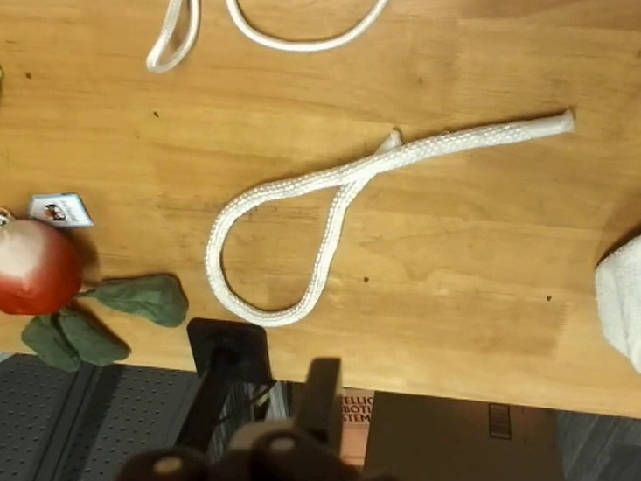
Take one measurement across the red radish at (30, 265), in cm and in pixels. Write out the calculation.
Actual size ≈ 7.8 cm
Edge pixels: (30, 220), (30, 314)
Size in pixels = 314 - 220 = 94 px
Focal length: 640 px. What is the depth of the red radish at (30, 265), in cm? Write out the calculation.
Distance = focal length × actual size / size in pixels = 640 × 7.8 / 94 = 53.1 cm
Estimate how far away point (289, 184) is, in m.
0.50
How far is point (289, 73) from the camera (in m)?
0.45
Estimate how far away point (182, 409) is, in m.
1.35
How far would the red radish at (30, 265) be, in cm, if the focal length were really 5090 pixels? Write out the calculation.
Distance = focal length × actual size / size in pixels = 5090 × 7.8 / 94 = 422.4 cm
